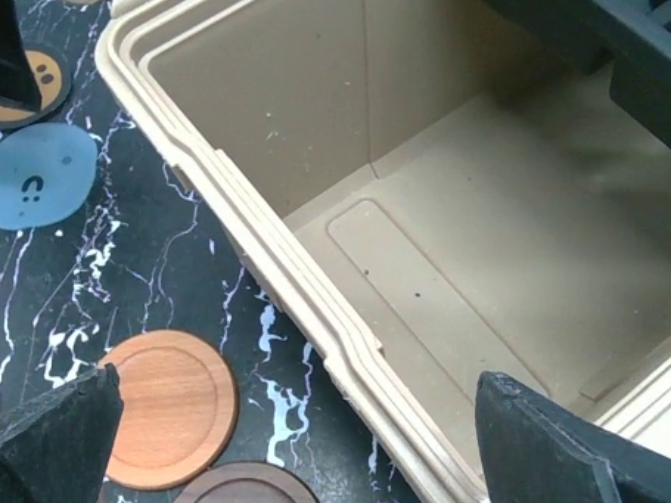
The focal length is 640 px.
Can you see if the tan case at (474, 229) is left of the fingertips? Answer yes or no.
Answer:
No
Does the grey-blue coaster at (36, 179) lie closer than 20 centimetres to the tips of the claw? Answer yes or no.
Answer:
No
What's the along-axis gap between the gripper tips and the tan case, in cm? A rough figure will do. Write numbers in words.
Answer:
Twenty centimetres
